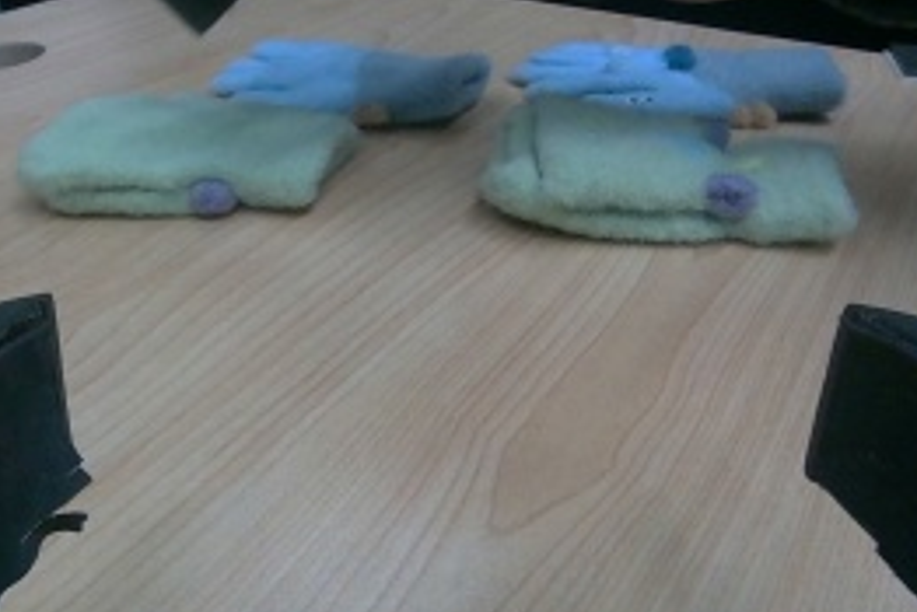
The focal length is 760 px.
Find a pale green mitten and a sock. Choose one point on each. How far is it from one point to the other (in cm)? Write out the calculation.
Pale green mitten: at (607, 173), depth: about 24.0 cm
Sock: at (397, 89), depth: about 32.5 cm
Difference in the image plane: about 8.1 cm
Depth difference = 32.5 - 24.0 = 8.5 cm
Straight-line distance = sqrt(difference in the image plane^2 + depth difference^2) = sqrt(8.1^2 + 8.5^2) = 11.7 cm
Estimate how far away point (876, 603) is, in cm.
14.0
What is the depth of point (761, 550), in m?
0.150
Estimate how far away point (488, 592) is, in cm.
14.5
